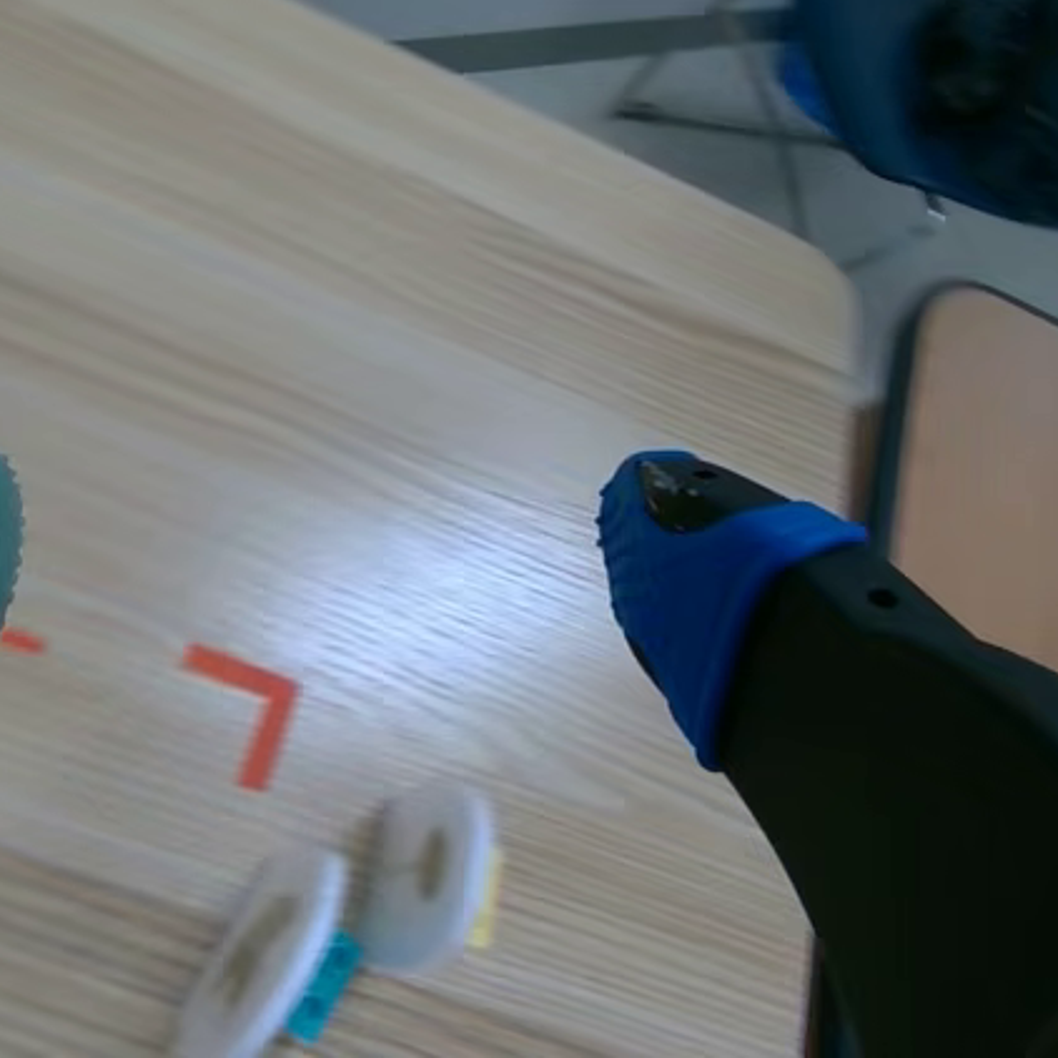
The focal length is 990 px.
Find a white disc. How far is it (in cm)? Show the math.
Pixel: (437, 831)
Opposite edges: (409, 970), (447, 784)
Size in the image = √((447 - 409)² + (970 - 784)²) = 190 px
True size ≈ 5.4 cm
Depth = focal length × true size / size in the image = 990 × 5.4 / 190 = 28.1 cm
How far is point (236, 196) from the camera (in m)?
0.432
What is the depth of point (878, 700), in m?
0.084
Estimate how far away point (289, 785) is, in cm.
34.4
